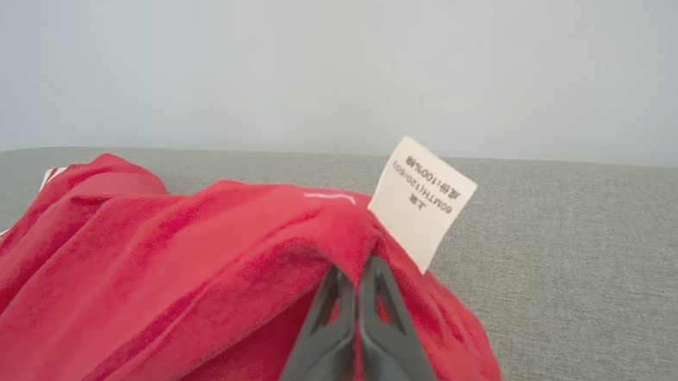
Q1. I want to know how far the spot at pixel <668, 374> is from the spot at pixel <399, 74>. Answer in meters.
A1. 0.418 m

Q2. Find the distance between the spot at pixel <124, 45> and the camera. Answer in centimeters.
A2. 62.4 cm

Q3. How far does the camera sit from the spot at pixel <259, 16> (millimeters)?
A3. 538 mm

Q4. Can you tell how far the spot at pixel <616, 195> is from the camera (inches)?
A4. 11.1 in

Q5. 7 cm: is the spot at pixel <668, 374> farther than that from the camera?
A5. Yes

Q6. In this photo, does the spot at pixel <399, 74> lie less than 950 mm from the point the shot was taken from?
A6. Yes

